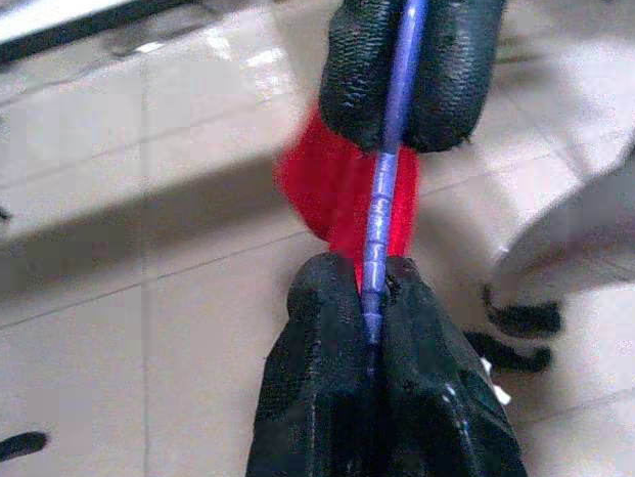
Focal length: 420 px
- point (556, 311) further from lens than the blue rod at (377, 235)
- Yep
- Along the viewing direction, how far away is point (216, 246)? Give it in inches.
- Around 41.0 inches.
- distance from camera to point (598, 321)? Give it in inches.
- Approximately 31.2 inches.
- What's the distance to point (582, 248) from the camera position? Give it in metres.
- Maybe 0.356 metres.
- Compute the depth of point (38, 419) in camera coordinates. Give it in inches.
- Maybe 35.3 inches.
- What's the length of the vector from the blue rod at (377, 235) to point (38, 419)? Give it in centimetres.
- They're about 108.5 centimetres apart.
